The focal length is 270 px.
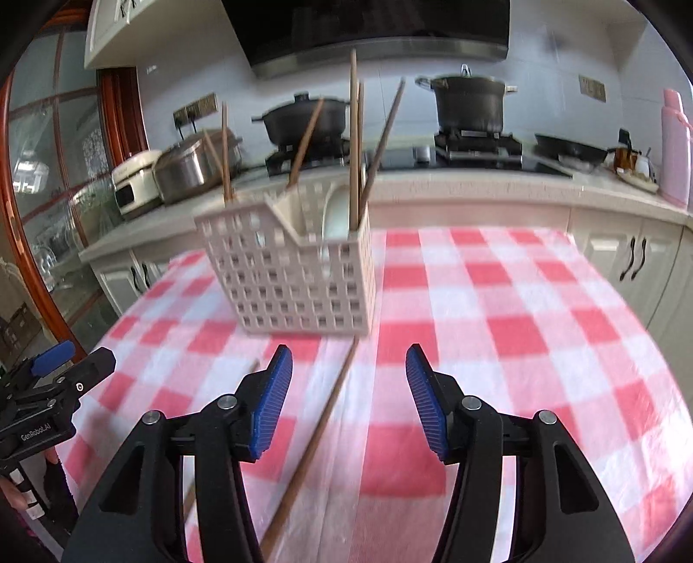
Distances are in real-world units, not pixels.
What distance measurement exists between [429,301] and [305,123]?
0.539 meters

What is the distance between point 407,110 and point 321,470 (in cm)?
103.9

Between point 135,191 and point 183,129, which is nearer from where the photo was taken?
point 135,191

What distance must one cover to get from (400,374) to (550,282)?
24.4 centimetres

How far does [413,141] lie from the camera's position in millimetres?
843

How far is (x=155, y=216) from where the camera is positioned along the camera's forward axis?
0.640 meters

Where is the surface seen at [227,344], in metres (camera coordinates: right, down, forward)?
(-0.137, 0.066, 0.276)

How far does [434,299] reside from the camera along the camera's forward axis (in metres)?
0.293

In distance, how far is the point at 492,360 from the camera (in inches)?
8.11

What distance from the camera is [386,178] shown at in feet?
1.384

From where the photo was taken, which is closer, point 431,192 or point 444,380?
point 444,380

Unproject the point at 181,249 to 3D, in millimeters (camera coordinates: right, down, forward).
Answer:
(-412, -91, 567)

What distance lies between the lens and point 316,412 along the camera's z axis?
0.640ft

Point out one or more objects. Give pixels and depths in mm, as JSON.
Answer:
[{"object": "loose chopstick", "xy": [321, 433], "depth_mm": 178}]

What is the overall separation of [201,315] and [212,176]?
1.998 ft

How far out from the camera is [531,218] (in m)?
0.408

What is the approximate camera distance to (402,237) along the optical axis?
1.454 ft
